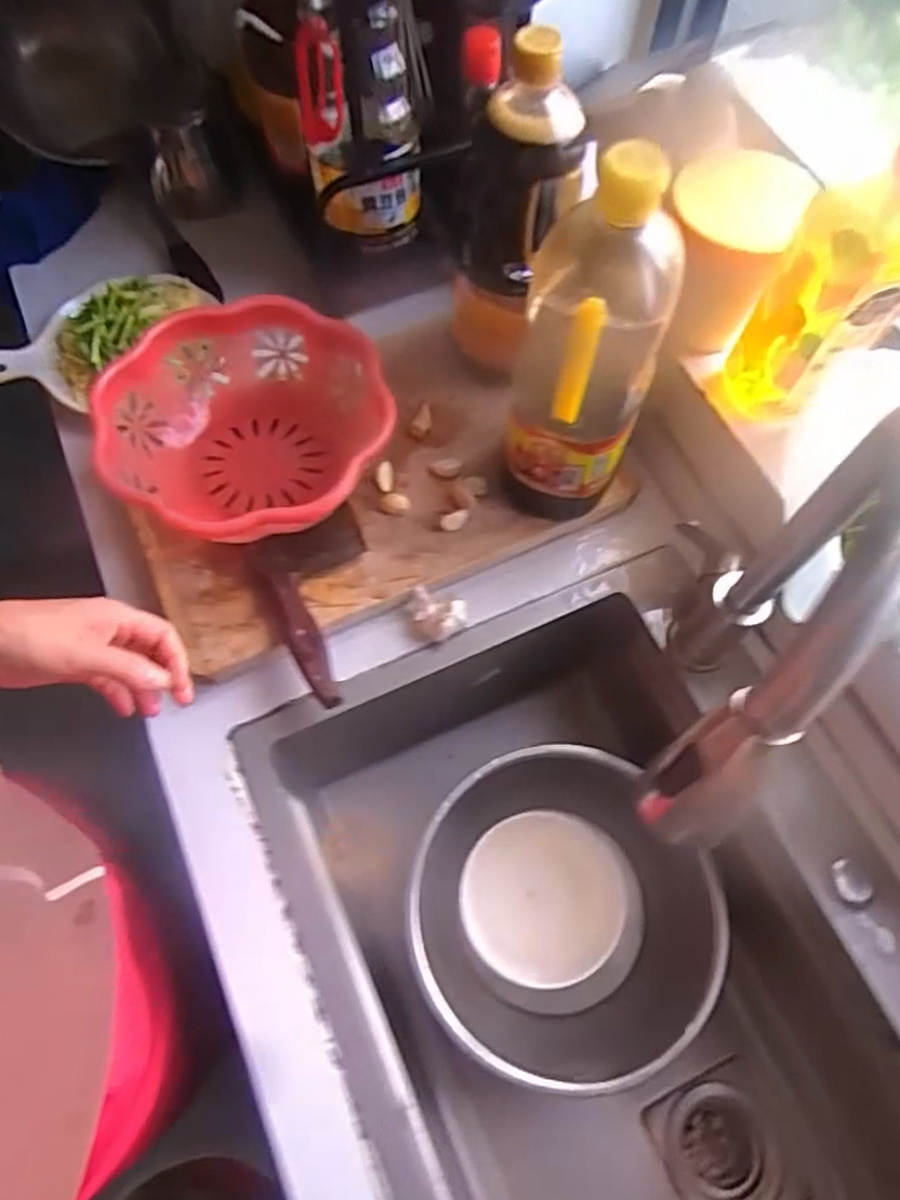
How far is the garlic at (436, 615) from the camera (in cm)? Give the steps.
Edges: (405, 613), (466, 613)
Real size ≈ 5.5 cm
Apparent size = 466 - 405 = 61 px
Focal length ≈ 710 px
Distance = focal length · real size / apparent size = 710 · 5.5 / 61 = 64.0 cm
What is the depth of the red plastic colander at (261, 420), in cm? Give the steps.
Edges: (90, 420), (396, 420)
Real size ≈ 27.6 cm
Apparent size = 396 - 90 = 306 px
Distance = focal length · real size / apparent size = 710 · 27.6 / 306 = 64.0 cm
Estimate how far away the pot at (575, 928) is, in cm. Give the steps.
Edges: (562, 743), (562, 1095)
Real size ≈ 35.0 cm
Apparent size = 1095 - 743 = 352 px
Distance = focal length · real size / apparent size = 710 · 35.0 / 352 = 70.6 cm
